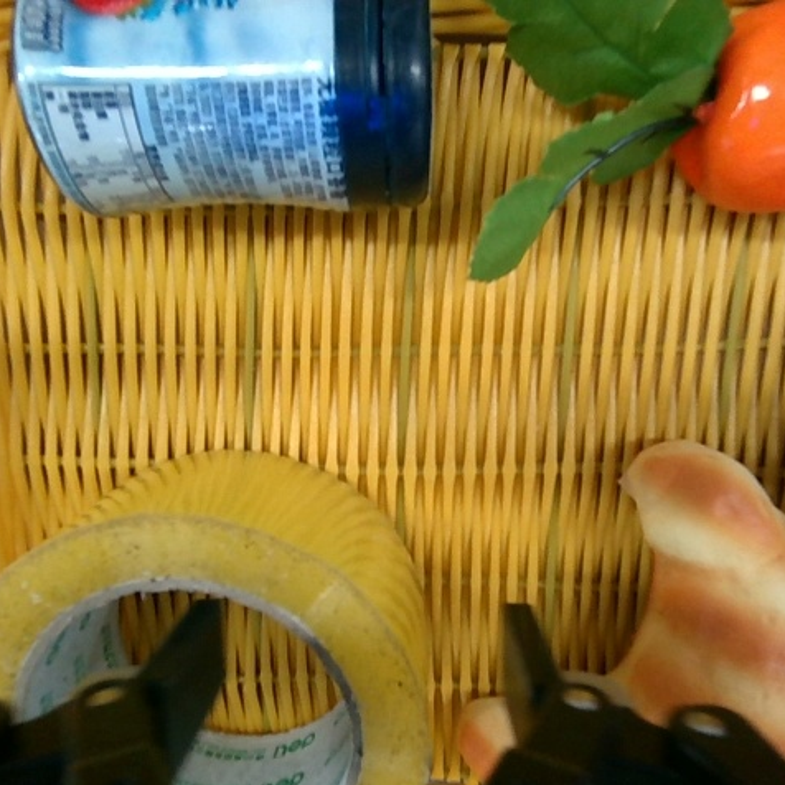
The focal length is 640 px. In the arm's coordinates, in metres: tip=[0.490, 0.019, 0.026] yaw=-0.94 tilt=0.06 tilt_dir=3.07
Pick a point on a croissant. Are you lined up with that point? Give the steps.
Croissant: pixel (726, 594)
Going straight down, the gripper lands at: (367, 630)
Offset right in the picture ≈ 0.088 m
Offset up in the picture ≈ 0.012 m
Picture right, in the arm's axes = (cos(yaw), sin(yaw)) = (cos(-0.94), sin(-0.94)) = (0.590, -0.808)
Picture up, in the arm's axes = (-sin(yaw), cos(yaw)) = (0.808, 0.590)
Move = offset right · picture right + offset up · picture up = 0.088 · (0.590, -0.808) + 0.012 · (0.808, 0.590) = (0.062, -0.064) m
Goal = tip + move = (0.490, 0.019) + (0.062, -0.064) = (0.552, -0.045) m
Distance to move = √(0.062² + (-0.064)²) = 0.089 m
Lined up (within 0.02 m)? 0.089 ≥ 0.02, so no
